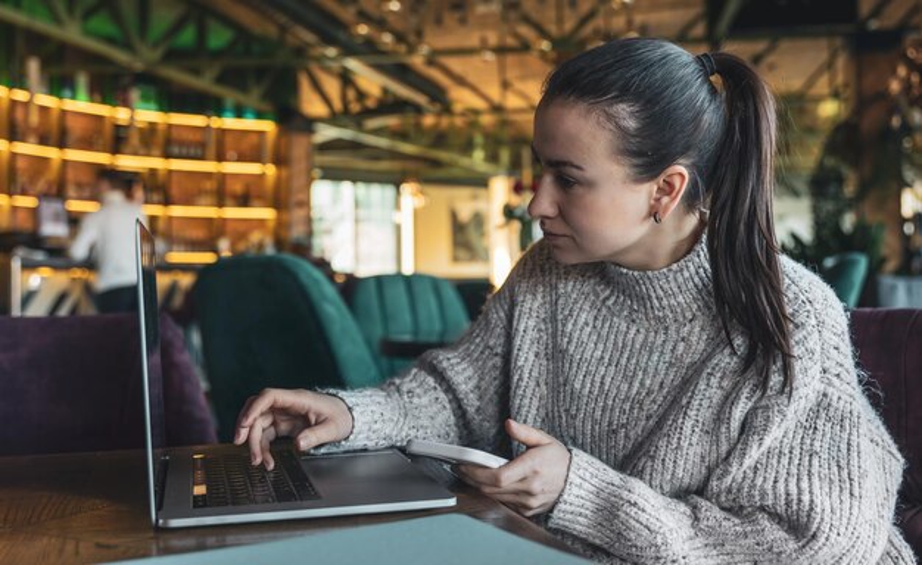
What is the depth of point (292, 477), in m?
0.979
